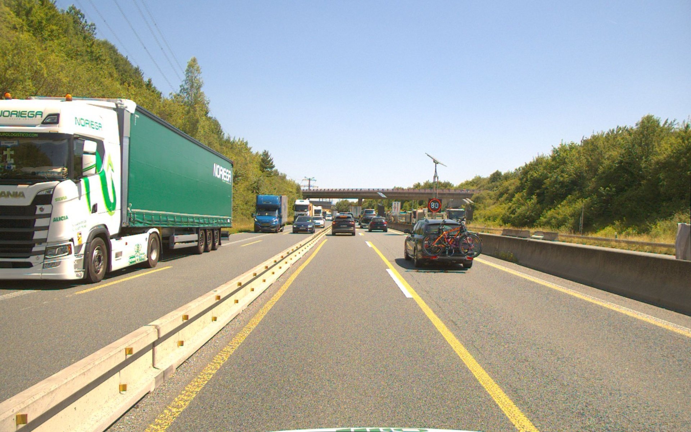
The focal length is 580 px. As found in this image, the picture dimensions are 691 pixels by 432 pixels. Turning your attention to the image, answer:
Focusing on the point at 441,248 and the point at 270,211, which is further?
the point at 270,211

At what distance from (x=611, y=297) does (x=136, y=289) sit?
31.2 feet

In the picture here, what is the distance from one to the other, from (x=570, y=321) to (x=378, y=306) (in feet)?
10.1

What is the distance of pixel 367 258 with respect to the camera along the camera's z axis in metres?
20.7

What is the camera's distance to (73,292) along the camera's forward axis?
1132cm

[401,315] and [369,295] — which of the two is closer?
[401,315]

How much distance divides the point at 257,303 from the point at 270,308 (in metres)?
0.58

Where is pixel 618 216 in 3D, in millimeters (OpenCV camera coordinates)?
(29998, 424, 65325)

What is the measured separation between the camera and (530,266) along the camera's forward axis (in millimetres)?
18391

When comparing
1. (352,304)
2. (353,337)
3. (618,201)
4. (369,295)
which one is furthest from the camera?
(618,201)

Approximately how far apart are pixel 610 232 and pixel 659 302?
52.8m

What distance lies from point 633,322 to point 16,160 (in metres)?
13.4

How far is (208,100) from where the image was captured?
7644cm

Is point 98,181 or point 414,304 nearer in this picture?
point 414,304

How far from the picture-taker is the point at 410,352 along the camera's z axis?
663 cm

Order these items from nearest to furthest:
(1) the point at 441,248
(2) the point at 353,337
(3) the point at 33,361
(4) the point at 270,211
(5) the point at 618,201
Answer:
(3) the point at 33,361 < (2) the point at 353,337 < (1) the point at 441,248 < (4) the point at 270,211 < (5) the point at 618,201

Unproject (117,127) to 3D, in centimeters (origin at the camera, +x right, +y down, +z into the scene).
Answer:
(-562, -195, 1396)

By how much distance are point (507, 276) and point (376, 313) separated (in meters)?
7.13

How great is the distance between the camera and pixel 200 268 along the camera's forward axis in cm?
1639

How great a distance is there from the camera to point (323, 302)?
1031 centimetres

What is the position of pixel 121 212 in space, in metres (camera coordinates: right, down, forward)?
(-5.55, 0.00, 14.02)

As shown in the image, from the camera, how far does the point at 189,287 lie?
12087mm

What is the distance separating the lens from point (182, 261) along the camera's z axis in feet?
62.4
